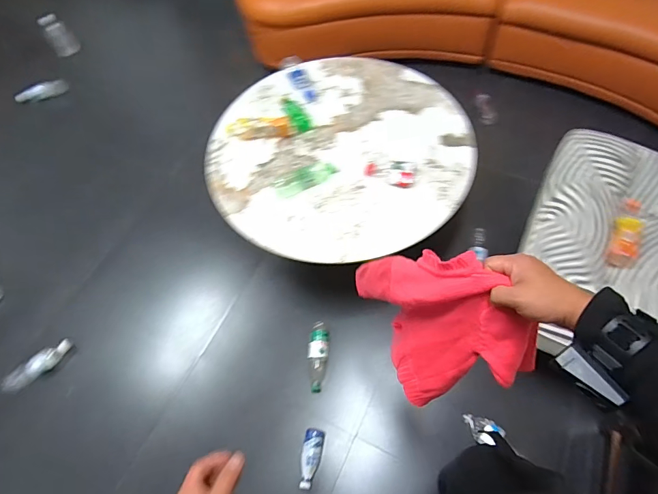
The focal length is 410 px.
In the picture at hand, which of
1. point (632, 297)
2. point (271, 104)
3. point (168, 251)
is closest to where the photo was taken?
point (632, 297)

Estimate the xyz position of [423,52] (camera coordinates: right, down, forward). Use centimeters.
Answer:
(42.7, -87.4, 181.1)

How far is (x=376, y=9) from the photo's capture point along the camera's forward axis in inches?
71.31

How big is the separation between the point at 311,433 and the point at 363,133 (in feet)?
3.145

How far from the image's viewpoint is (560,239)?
3.373 feet

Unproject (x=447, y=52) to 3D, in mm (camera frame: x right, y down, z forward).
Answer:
(526, -856, 1766)

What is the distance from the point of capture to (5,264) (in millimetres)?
1598

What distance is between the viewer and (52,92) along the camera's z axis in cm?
192.5

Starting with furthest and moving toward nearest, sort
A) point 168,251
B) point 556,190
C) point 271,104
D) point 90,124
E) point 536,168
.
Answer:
point 90,124
point 168,251
point 536,168
point 271,104
point 556,190

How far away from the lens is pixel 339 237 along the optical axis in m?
1.163

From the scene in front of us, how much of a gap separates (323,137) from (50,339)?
4.208 ft

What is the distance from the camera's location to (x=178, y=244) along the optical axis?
1750mm

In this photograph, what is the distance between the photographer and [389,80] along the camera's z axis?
1.421m

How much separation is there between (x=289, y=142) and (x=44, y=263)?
108.9 cm

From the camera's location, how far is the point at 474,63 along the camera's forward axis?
5.649 ft

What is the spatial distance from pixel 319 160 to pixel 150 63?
4.906ft

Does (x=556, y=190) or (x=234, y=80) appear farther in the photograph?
(x=234, y=80)

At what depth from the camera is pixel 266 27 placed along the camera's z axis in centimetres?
191.3

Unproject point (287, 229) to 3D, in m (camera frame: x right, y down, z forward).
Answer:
(-0.117, -0.050, 1.186)

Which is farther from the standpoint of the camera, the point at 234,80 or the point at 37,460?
the point at 234,80

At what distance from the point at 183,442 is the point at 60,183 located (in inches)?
45.35

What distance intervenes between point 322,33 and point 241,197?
1.089 meters

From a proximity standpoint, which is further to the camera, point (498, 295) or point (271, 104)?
point (271, 104)
